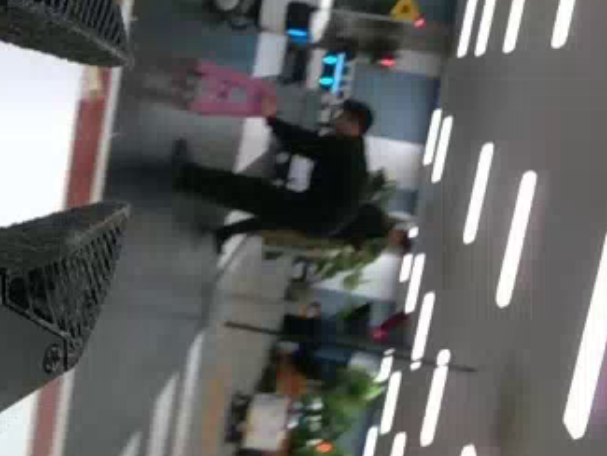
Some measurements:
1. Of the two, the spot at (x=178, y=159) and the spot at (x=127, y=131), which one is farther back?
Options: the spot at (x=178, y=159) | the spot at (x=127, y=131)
the spot at (x=178, y=159)
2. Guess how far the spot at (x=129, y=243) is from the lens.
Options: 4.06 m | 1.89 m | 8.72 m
4.06 m
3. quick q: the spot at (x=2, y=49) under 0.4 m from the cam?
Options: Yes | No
No
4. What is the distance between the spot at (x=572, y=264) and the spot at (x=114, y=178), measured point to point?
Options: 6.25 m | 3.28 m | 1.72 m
3.28 m
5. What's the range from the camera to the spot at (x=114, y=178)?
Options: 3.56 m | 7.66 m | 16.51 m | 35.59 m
3.56 m
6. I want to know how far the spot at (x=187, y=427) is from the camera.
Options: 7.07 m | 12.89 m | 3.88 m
7.07 m
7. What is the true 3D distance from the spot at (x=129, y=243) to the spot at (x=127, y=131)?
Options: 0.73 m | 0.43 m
0.73 m
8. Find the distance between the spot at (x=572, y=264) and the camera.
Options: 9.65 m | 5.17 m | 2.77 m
5.17 m
